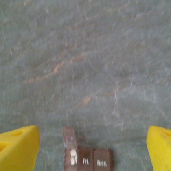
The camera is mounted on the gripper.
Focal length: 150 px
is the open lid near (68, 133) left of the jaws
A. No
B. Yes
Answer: B. Yes
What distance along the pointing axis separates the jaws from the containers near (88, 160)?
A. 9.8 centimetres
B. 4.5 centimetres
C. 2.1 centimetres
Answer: A. 9.8 centimetres
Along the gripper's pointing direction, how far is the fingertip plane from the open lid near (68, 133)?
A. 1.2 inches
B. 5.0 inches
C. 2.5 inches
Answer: B. 5.0 inches
